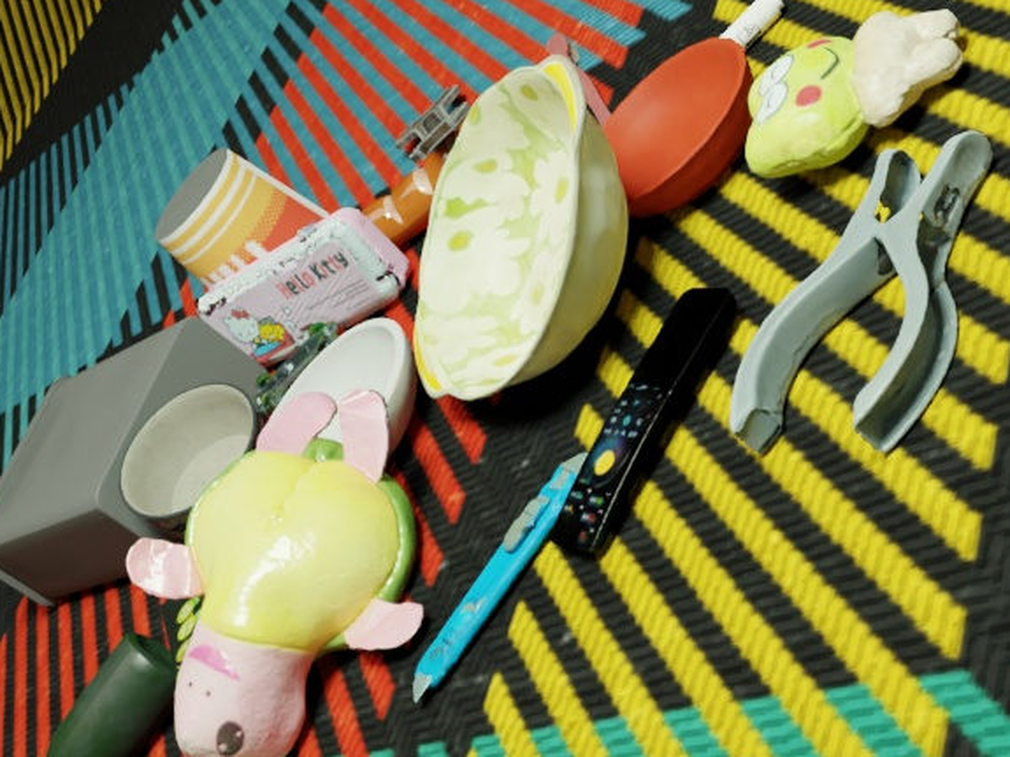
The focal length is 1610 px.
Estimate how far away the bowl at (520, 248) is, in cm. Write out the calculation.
Endpoints: (551, 54), (494, 396)
Physical size: about 19.8 cm
Size in pixels = sqrt((551 - 494)^2 + (396 - 54)^2) = 347 px
Distance from the camera = focal length * physical size / size in pixels = 1610 * 19.8 / 347 = 91.9 cm
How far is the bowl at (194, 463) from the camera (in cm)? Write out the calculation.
Endpoints: (238, 389), (132, 510)
Physical size: about 11.5 cm
Size in pixels = sqrt((238 - 132)^2 + (510 - 389)^2) = 161 px
Distance from the camera = focal length * physical size / size in pixels = 1610 * 11.5 / 161 = 115.0 cm
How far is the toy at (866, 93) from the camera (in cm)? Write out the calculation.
Endpoints: (747, 166), (951, 11)
Physical size: about 12.9 cm
Size in pixels = sqrt((951 - 747)^2 + (166 - 11)^2) = 256 px
Distance from the camera = focal length * physical size / size in pixels = 1610 * 12.9 / 256 = 81.1 cm
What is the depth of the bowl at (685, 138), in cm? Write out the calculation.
Endpoints: (678, 52), (678, 208)
Physical size: about 9.0 cm
Size in pixels = 208 - 52 = 156 px
Distance from the camera = focal length * physical size / size in pixels = 1610 * 9.0 / 156 = 92.9 cm
